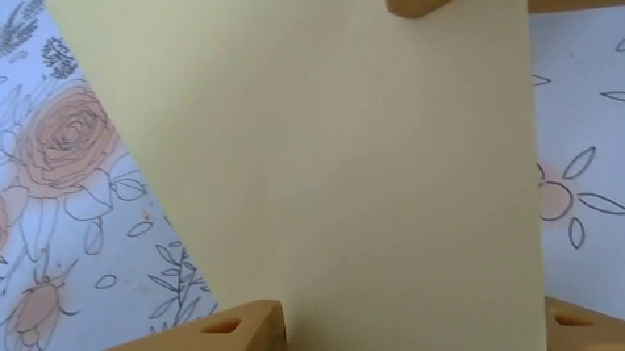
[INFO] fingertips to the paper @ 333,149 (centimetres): 3.4
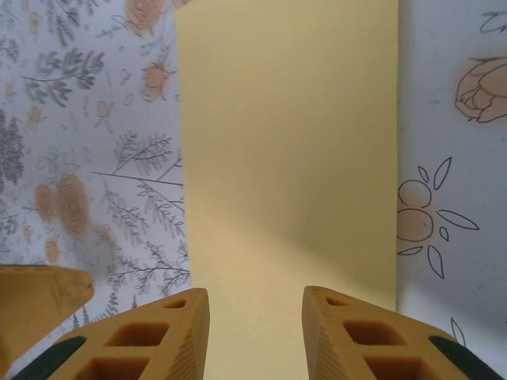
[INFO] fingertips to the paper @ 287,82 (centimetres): 7.9
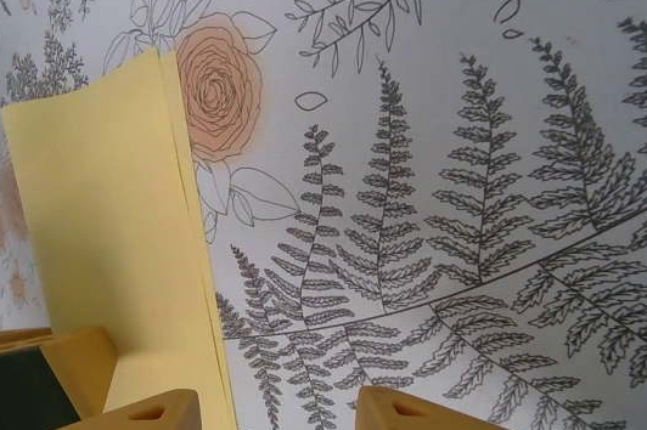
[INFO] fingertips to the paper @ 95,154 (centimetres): 12.5
